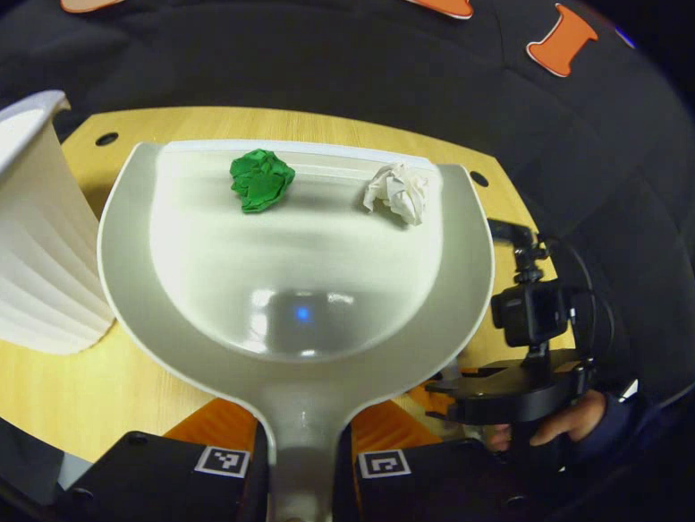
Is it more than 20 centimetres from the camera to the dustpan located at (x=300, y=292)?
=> No.
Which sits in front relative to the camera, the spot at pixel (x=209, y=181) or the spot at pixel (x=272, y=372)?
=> spot at pixel (x=272, y=372)
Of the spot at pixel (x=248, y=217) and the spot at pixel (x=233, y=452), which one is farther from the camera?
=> spot at pixel (x=248, y=217)
